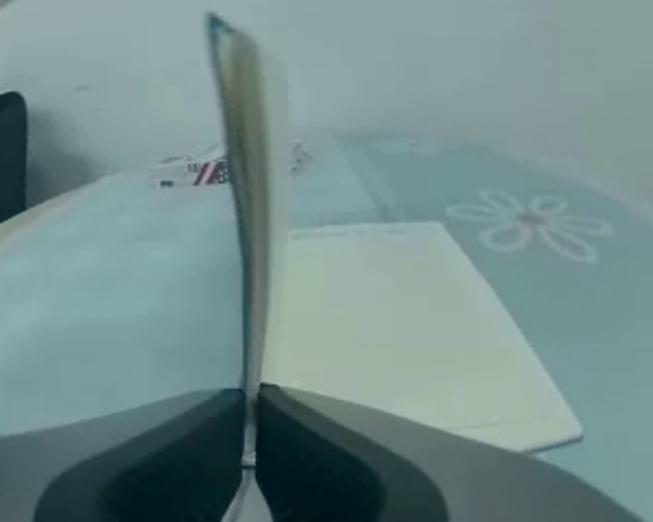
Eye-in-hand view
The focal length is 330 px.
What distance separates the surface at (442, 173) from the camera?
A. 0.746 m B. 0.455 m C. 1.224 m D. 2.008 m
B
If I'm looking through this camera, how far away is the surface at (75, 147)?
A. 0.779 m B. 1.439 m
A
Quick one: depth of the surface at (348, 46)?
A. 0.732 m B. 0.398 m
A
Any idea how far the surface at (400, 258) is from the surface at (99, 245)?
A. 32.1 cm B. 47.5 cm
A
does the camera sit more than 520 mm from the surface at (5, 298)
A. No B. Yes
A
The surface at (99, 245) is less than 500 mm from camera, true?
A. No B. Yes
B
